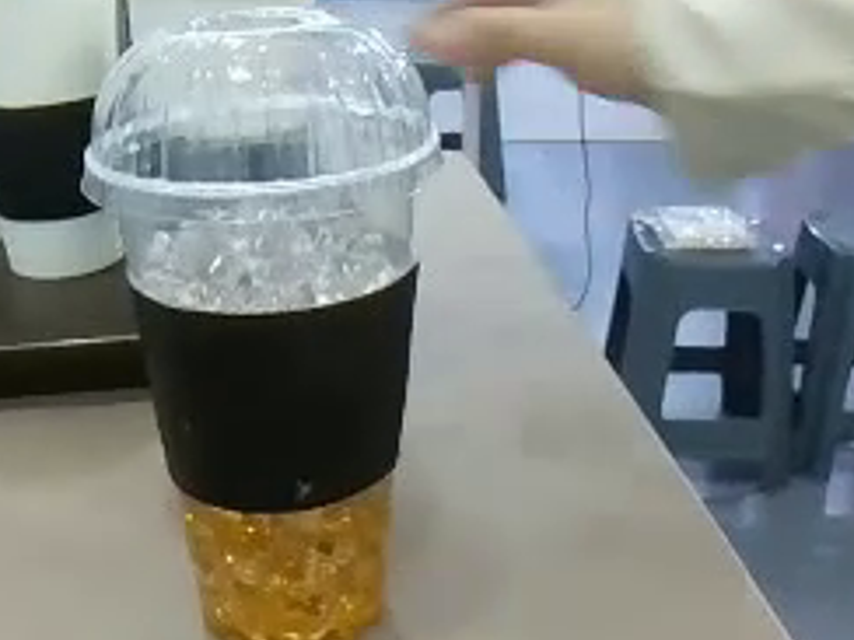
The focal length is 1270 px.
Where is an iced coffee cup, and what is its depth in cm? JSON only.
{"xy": [264, 155], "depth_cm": 28.8}
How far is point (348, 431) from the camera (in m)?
0.327
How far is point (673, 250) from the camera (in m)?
2.020
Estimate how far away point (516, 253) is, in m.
0.660
